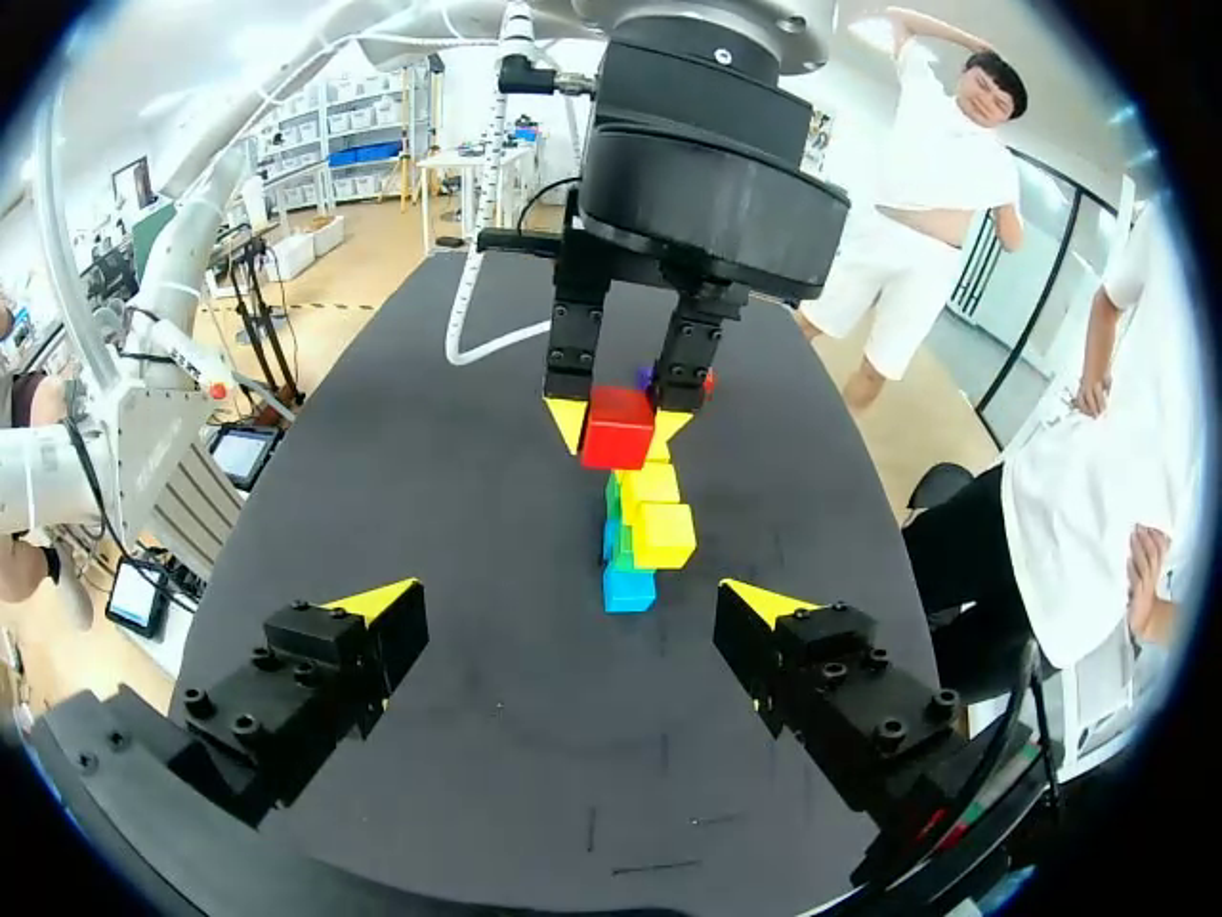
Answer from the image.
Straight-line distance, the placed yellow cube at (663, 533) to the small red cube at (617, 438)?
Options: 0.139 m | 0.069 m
0.069 m
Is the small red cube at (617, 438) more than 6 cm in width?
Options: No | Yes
No
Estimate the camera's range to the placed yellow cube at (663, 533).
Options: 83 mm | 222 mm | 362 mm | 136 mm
222 mm
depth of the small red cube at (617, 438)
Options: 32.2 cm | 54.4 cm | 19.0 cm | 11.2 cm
19.0 cm
